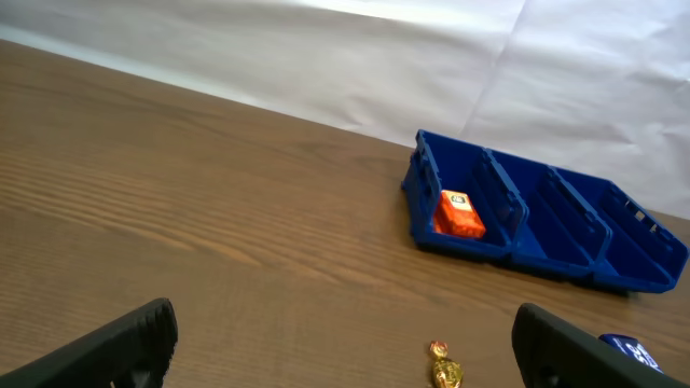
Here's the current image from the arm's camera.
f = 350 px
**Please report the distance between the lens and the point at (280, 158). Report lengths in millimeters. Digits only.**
483

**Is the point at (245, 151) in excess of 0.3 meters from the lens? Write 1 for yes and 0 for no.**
1

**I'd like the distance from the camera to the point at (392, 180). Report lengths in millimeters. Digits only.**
512

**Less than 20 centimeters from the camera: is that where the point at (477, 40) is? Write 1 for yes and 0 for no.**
0

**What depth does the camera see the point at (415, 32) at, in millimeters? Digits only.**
519

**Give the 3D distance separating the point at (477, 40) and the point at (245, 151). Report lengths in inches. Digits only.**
14.9

